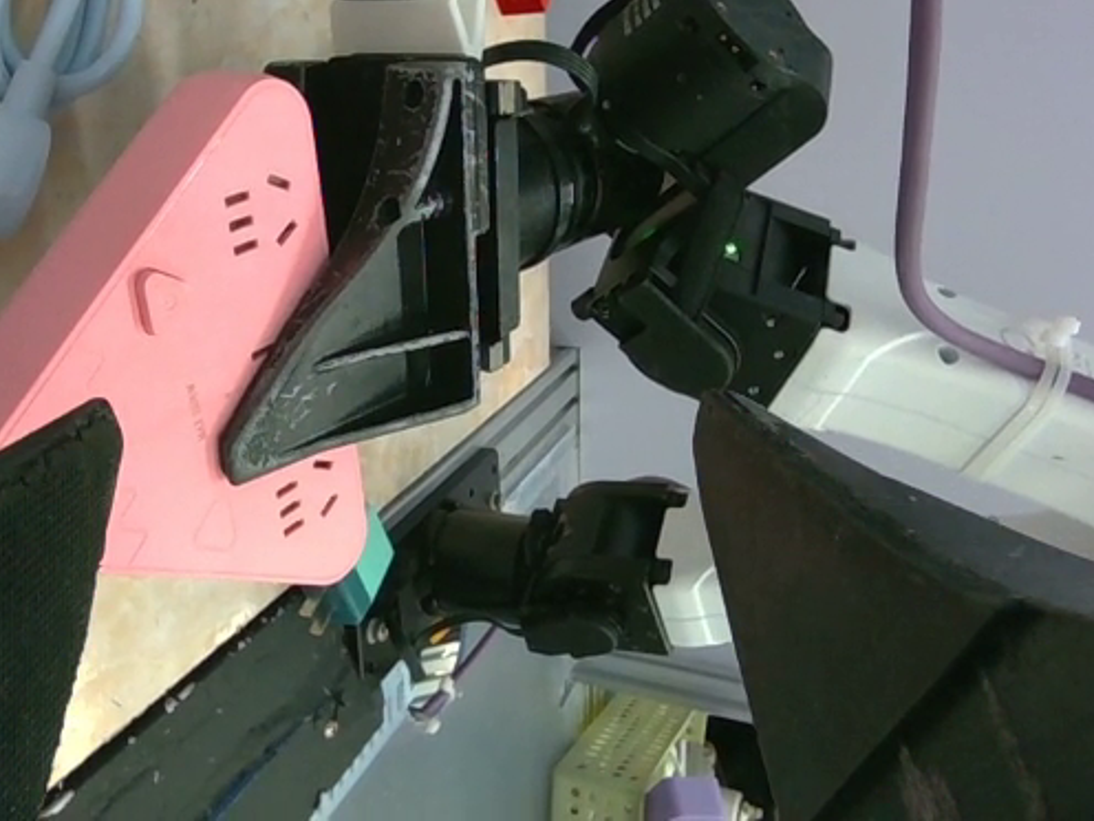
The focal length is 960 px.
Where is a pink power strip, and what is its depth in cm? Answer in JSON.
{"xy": [146, 312], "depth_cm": 21.7}
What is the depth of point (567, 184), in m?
0.320
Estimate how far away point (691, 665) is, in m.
0.809
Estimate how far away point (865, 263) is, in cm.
35.8
